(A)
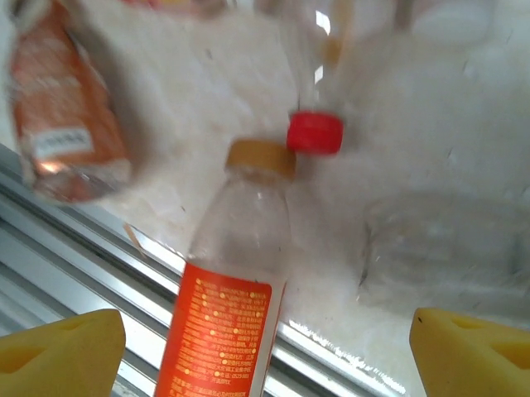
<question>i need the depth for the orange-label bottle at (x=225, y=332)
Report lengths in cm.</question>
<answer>About 15.3 centimeters from the camera.</answer>
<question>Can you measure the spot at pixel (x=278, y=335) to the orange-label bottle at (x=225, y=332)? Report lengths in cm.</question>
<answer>Roughly 6.6 centimeters.</answer>
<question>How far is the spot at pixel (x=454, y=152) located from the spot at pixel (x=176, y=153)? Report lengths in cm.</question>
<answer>17.9 centimeters</answer>
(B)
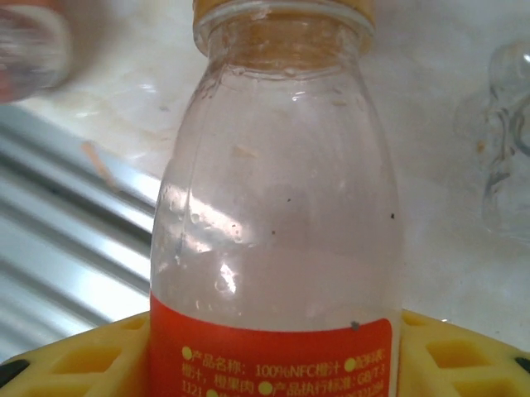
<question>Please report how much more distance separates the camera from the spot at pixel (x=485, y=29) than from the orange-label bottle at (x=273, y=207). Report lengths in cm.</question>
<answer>5.5 centimeters farther.</answer>
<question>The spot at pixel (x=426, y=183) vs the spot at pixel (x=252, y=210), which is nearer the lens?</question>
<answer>That's the spot at pixel (x=252, y=210).</answer>
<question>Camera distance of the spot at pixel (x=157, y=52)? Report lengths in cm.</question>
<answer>Maybe 13.9 centimeters.</answer>
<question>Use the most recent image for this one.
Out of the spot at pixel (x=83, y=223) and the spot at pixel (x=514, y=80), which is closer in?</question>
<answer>The spot at pixel (x=514, y=80) is closer to the camera.</answer>
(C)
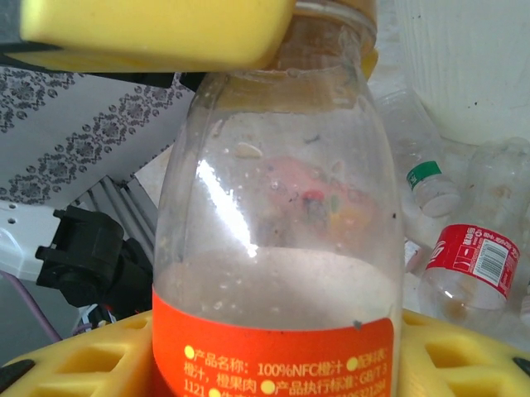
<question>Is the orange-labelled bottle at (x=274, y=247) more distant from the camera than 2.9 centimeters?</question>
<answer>yep</answer>
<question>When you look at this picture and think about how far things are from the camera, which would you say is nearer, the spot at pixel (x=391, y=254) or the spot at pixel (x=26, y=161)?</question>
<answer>It's the spot at pixel (x=391, y=254).</answer>
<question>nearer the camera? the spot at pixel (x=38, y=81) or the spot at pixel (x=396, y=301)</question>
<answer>It's the spot at pixel (x=396, y=301).</answer>
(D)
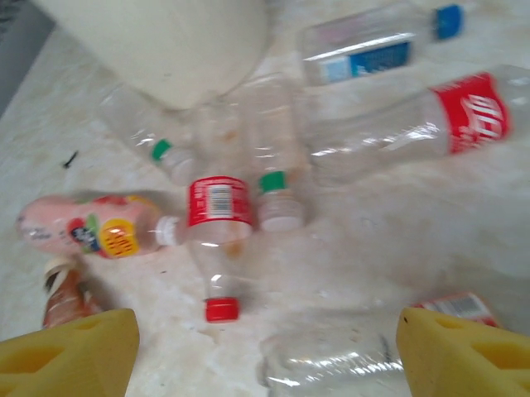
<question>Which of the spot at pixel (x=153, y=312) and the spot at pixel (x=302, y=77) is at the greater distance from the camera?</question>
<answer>the spot at pixel (x=302, y=77)</answer>
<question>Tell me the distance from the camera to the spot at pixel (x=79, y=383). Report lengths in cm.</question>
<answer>It's 6.6 centimeters away.</answer>
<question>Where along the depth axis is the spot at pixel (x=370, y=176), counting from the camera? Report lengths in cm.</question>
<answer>Maybe 32.4 centimeters.</answer>
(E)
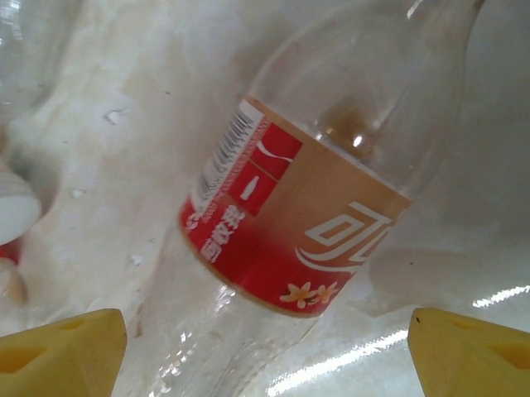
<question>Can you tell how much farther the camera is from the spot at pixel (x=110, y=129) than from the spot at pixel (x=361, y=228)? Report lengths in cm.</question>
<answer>That's about 9.2 centimeters.</answer>
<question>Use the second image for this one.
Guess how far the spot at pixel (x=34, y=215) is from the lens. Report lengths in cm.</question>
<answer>Around 15.9 centimeters.</answer>
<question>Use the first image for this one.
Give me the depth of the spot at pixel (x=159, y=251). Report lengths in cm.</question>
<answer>Around 22.5 centimeters.</answer>
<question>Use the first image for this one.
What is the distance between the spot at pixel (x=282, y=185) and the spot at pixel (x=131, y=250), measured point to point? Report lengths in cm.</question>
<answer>The distance is about 12.0 centimeters.</answer>
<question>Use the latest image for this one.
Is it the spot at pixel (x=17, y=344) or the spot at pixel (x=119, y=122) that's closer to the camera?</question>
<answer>The spot at pixel (x=17, y=344) is nearer the lens.</answer>
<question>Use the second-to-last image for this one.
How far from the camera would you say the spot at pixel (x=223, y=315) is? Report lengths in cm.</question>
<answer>The depth is 27.0 centimeters.</answer>
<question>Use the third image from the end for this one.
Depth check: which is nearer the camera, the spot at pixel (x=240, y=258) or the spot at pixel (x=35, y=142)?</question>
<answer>I'd say the spot at pixel (x=240, y=258).</answer>
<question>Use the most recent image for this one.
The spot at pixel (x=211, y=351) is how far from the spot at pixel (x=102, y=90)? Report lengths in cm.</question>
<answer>Best guess: 15.0 centimeters.</answer>
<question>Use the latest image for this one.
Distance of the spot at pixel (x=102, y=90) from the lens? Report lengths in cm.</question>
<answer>About 17.6 centimeters from the camera.</answer>
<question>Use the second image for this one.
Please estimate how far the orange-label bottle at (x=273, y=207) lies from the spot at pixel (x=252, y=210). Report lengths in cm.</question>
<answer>Best guess: 0.4 centimeters.</answer>
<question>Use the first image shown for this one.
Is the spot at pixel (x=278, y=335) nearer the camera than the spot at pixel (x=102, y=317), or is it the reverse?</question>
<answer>The spot at pixel (x=102, y=317) is closer to the camera.</answer>
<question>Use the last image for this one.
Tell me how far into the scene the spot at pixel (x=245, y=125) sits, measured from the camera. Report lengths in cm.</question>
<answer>It's 8.8 centimeters away.</answer>
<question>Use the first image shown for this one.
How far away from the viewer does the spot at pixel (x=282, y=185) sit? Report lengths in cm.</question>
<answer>18.8 centimeters from the camera.</answer>
